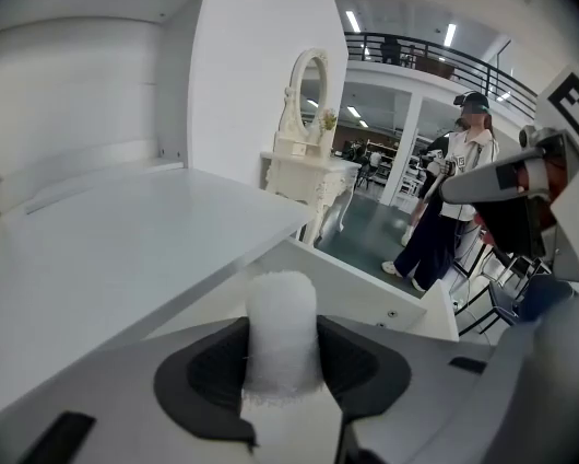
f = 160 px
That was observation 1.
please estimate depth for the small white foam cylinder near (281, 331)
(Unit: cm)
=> 8.0
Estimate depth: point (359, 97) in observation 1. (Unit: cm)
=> 394.4
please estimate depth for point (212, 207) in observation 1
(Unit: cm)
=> 20.4
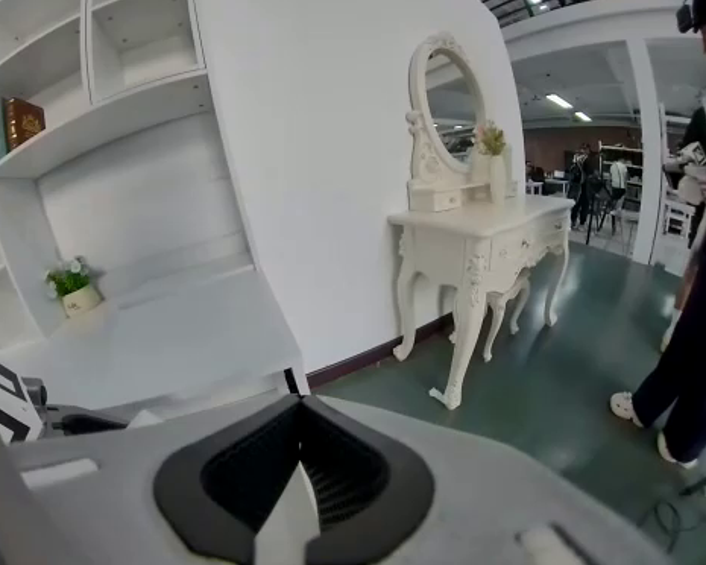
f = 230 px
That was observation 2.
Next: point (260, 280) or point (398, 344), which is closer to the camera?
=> point (260, 280)
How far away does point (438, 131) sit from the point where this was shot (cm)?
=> 100.5
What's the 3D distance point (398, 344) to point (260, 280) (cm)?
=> 102.4
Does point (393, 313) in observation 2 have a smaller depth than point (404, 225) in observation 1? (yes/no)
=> yes
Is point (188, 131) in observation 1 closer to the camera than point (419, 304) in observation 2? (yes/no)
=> yes
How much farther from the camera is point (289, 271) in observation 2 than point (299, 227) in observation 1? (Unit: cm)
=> 63.5
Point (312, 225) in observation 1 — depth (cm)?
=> 96.6
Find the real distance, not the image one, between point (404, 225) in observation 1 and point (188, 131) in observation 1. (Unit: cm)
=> 333.3
